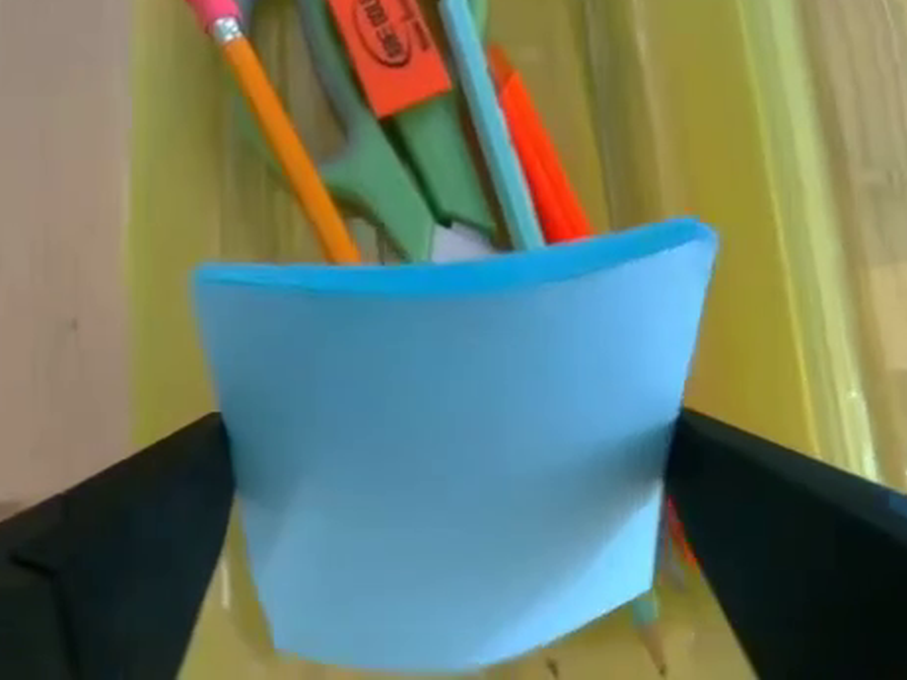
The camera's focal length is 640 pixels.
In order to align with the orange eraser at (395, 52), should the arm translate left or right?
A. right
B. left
B
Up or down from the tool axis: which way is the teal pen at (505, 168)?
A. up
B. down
A
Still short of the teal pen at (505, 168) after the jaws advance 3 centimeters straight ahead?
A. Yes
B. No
A
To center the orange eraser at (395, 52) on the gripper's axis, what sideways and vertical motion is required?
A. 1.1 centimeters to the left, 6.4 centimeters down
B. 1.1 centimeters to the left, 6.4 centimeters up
B
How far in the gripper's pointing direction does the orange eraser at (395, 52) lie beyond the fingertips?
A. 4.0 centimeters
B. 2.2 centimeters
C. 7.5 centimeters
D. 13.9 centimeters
C
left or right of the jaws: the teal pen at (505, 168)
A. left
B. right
B
